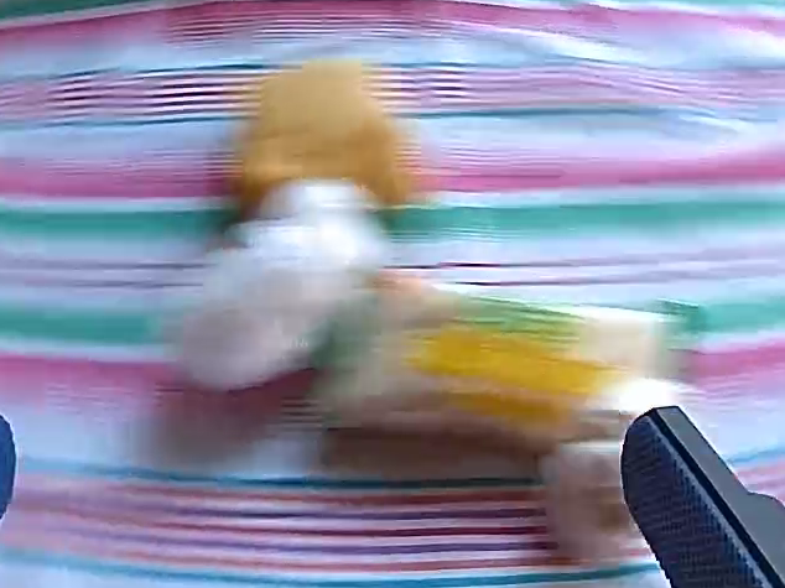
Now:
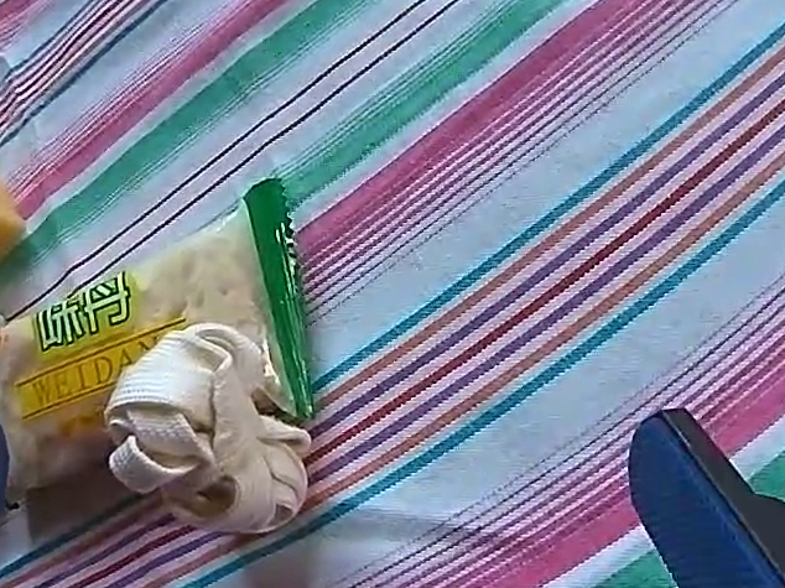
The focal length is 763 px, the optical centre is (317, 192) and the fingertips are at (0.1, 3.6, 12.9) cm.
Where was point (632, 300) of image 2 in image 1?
out of view
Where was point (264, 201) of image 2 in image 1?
[665, 316]
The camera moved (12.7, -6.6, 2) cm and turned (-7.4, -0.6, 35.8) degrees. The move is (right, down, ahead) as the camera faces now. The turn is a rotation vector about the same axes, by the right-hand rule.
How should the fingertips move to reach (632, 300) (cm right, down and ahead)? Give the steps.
Match in image 1: out of view, so can't triangulate
Depth by eye ≈ 16.3 cm
Right of the camera ≈ 7.2 cm
Down from the camera ≈ 2.5 cm
Offset = (right, down, depth) - fingertips = (7.2, 2.5, 16.3) - (0.1, 3.6, 12.9) = (7.1, -1.1, 3.4) cm
Would the fingertips close on that exact spot? no
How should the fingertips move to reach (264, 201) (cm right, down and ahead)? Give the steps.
Match in image 1: (665, 316)
Lens distortion: too large to triangulate
Depth by eye ≈ 20.1 cm
Right of the camera = (x - centre x) · depth / focal length = (264 - 317) · 20.1 / 763 = -1.4 cm
Down from the camera = (y - centre y) · depth / focal length = (201 - 192) · 20.1 / 763 = 0.2 cm
Offset = (right, down, depth) - fingertips = (-1.4, 0.2, 20.1) - (0.1, 3.6, 12.9) = (-1.5, -3.4, 7.2) cm
Would the fingertips close on that exact spot? no
